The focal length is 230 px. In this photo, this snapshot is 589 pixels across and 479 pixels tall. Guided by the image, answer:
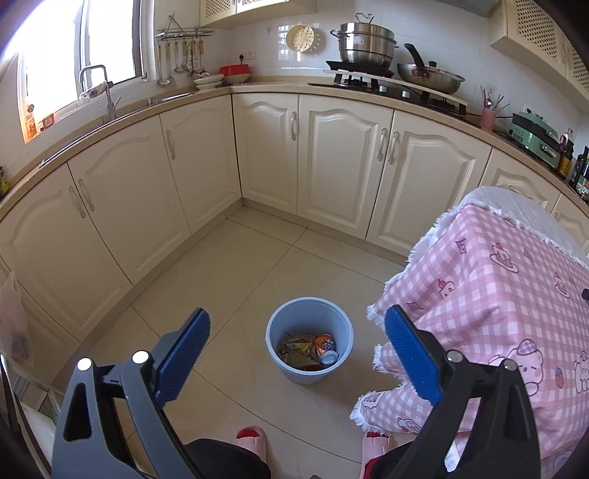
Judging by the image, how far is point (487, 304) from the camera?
174mm

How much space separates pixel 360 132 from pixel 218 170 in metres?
0.762

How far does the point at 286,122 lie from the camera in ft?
3.068

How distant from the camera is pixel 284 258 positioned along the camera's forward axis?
115.8 centimetres

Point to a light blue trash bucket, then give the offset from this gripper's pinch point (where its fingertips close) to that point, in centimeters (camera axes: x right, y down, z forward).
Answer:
(274, 331), offset (-6.5, 22.3, 51.9)

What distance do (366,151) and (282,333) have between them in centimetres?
76.4

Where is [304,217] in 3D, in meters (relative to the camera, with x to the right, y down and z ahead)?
(0.043, -0.162, 1.257)

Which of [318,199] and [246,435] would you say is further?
[318,199]

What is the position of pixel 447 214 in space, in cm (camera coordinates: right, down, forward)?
(25.7, -5.4, 32.1)

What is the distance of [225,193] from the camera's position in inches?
50.09

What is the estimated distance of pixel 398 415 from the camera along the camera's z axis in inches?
10.52

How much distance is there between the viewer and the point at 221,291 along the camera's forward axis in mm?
1004

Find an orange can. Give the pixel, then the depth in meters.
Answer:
(326,348), 0.691 meters

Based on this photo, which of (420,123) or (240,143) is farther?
(240,143)

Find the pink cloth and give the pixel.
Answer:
[497,294]

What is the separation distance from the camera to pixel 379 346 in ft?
1.401

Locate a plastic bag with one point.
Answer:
[12, 324]

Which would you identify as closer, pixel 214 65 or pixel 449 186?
pixel 449 186

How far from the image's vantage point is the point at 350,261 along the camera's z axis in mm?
1145

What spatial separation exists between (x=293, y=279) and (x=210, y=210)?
62.0 cm

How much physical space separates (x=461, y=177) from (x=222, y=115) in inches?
44.56
